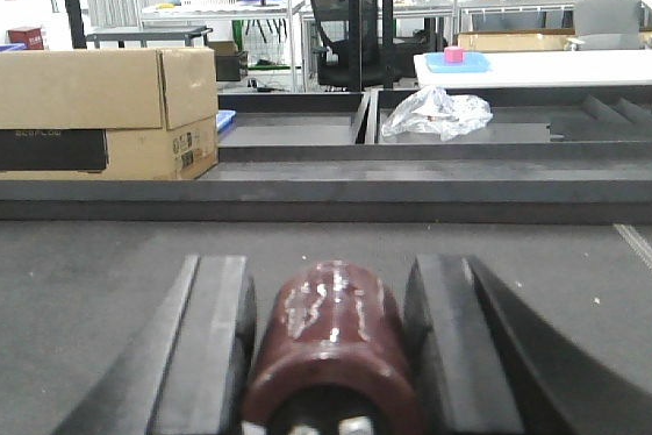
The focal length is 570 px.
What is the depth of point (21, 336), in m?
0.704
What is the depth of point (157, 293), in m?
0.774
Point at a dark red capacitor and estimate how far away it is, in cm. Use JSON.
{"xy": [334, 344], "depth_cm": 9.1}
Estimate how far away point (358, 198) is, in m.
0.924
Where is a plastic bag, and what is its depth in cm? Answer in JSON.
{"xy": [431, 112], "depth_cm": 156.5}
